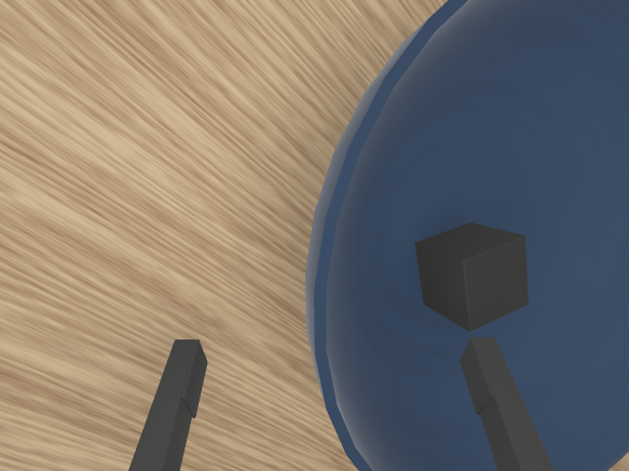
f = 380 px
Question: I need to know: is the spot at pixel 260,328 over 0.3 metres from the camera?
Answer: No

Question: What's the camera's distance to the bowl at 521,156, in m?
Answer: 0.173 metres

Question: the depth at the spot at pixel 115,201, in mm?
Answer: 124 millimetres

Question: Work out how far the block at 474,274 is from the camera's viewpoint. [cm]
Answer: 13.9 centimetres

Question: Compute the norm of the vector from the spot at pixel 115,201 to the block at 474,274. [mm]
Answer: 127 millimetres

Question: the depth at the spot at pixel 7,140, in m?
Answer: 0.111 metres

